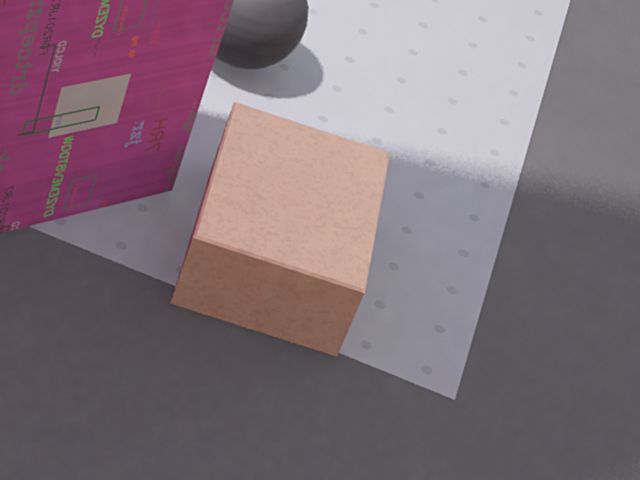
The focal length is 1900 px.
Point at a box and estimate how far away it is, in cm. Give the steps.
Position in the image: (284, 230)
Edge pixels: (201, 202), (370, 256)
Apparent size = √((370 - 201)² + (256 - 202)²) = 177 px
Real size ≈ 5.2 cm
Depth = focal length · real size / apparent size = 1900 · 5.2 / 177 = 55.8 cm
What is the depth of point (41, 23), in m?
0.510
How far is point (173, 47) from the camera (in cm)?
55.1
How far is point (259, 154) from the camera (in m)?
0.581
